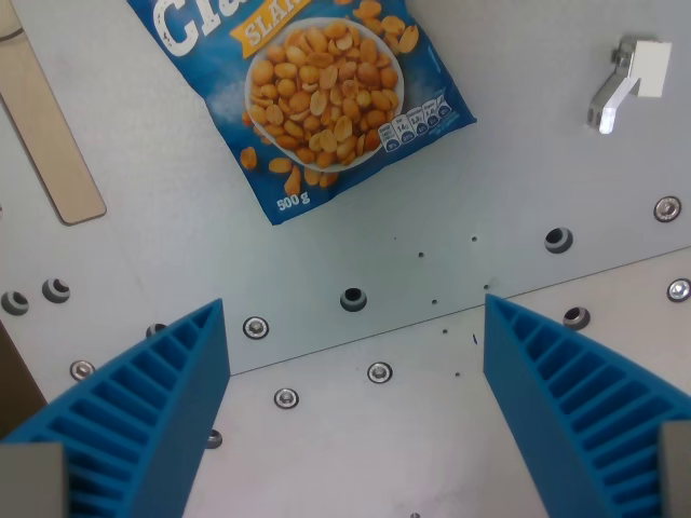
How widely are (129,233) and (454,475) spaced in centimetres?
24.1

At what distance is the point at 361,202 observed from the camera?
329 mm

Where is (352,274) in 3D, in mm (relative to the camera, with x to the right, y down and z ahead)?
(2, 5, 347)

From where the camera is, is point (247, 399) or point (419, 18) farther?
point (247, 399)

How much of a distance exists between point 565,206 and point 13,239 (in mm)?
280

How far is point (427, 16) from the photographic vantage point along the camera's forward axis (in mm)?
293

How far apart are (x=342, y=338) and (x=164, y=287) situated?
10.0 centimetres

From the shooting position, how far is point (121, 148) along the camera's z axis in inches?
12.39

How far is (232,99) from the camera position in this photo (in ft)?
0.98

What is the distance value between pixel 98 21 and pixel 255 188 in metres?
0.10

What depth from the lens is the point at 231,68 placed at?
0.958ft

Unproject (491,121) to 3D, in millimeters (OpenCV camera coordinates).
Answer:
(68, -69, 313)

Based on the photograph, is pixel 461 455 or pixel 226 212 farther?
pixel 461 455

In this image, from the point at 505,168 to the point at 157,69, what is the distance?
17.2 centimetres

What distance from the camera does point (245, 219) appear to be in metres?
0.33

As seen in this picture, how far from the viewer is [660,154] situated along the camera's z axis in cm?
32.2

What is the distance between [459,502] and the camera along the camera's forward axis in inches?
16.34

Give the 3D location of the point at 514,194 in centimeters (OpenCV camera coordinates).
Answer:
(8.3, -3.6, 32.9)

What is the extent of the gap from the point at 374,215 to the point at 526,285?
9.2cm

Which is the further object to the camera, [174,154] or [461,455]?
[461,455]

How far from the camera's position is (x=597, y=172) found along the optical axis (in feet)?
1.07
